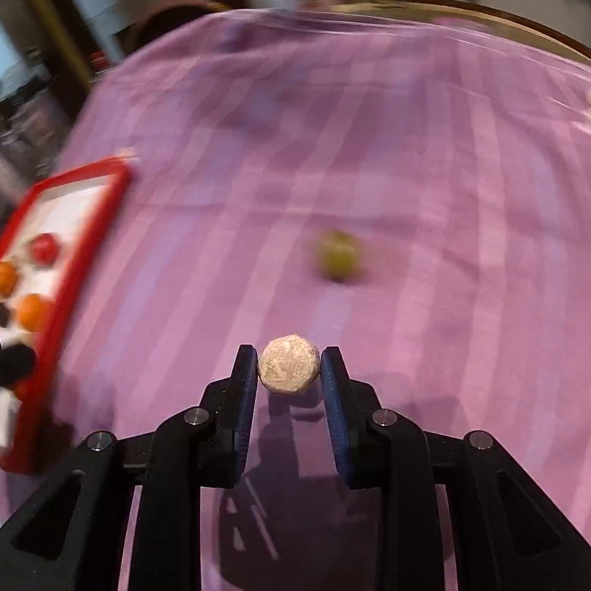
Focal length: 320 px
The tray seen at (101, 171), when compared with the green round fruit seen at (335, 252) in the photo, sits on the left.
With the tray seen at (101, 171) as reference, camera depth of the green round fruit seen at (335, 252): closer.
